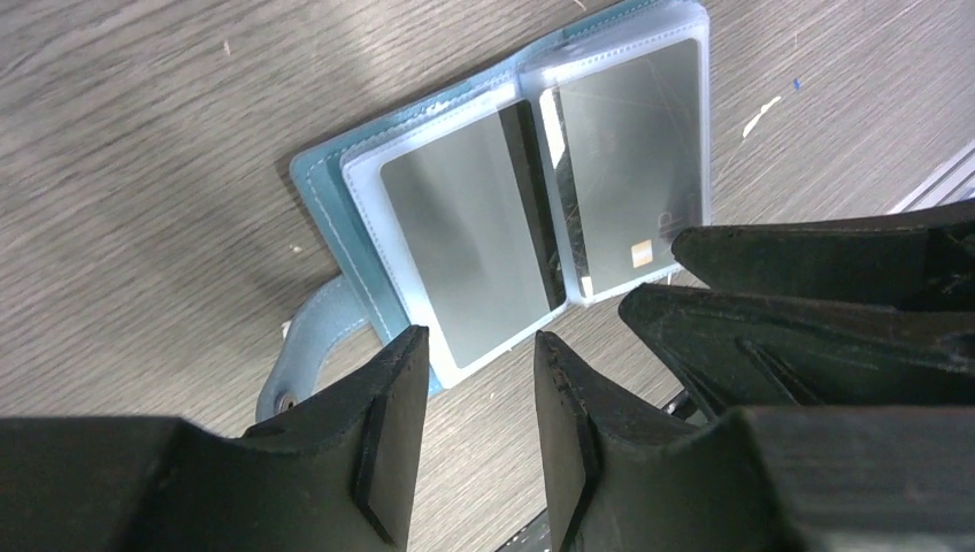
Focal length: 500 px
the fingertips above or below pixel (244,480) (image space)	above
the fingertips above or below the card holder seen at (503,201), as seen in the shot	below
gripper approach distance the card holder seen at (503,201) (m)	0.043
